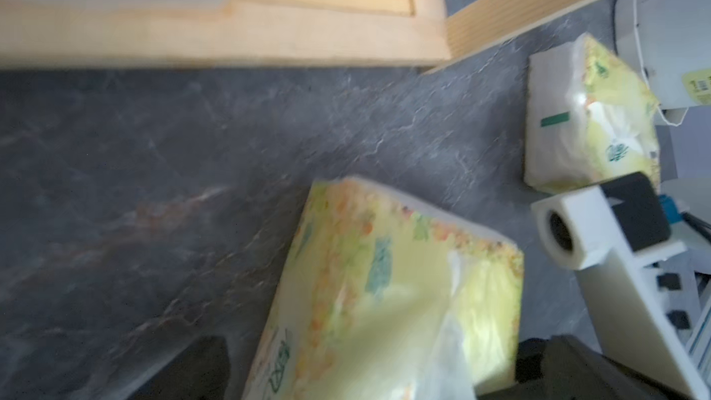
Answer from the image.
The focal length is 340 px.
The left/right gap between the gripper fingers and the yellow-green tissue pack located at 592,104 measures 134mm to the right.
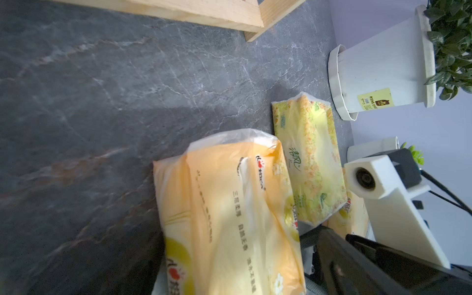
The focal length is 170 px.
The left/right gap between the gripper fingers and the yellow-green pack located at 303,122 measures 67mm to the right.
